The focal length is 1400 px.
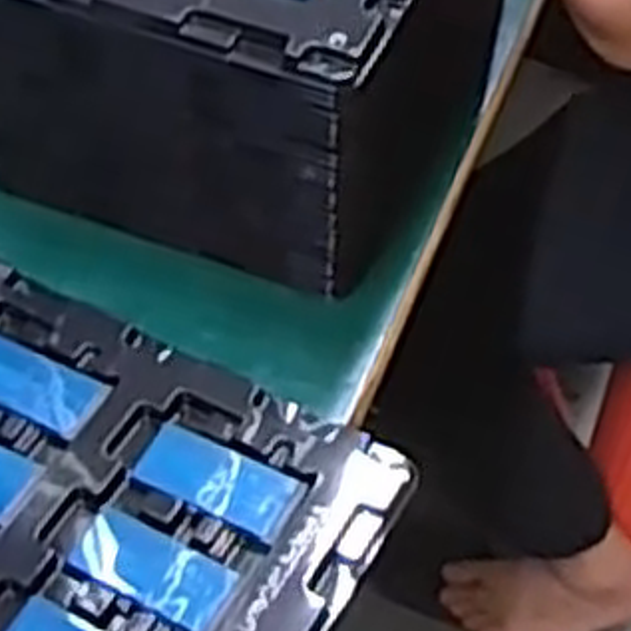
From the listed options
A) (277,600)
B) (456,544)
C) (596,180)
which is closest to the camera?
(277,600)

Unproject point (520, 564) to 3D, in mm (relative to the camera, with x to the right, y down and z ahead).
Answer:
(204, 249, 1408)

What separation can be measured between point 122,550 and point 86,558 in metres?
0.017

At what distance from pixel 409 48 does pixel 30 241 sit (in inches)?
9.61

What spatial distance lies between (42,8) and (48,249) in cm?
14.7

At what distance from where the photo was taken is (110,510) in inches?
25.30

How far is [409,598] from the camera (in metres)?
1.474

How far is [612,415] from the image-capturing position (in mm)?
1307

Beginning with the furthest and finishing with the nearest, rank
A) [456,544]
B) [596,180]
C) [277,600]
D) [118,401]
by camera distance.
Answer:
[456,544], [596,180], [118,401], [277,600]

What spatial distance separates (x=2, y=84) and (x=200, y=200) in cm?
12.2

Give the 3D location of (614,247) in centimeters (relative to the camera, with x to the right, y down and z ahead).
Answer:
(22.7, -5.1, 109.1)

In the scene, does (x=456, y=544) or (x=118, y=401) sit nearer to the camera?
(x=118, y=401)

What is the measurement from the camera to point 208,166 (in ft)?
2.475

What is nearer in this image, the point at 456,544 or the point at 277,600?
the point at 277,600

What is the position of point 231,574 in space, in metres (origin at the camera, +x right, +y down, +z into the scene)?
(-0.038, 0.117, 0.629)

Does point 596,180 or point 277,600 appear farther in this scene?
point 596,180

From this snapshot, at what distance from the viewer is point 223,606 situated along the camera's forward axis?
617 millimetres

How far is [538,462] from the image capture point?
4.444ft

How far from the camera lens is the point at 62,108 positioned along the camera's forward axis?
744 millimetres

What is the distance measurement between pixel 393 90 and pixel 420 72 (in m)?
0.020

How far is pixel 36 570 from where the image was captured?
2.036 ft

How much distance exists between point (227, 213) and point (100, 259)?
0.076 meters

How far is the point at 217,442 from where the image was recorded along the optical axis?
669mm
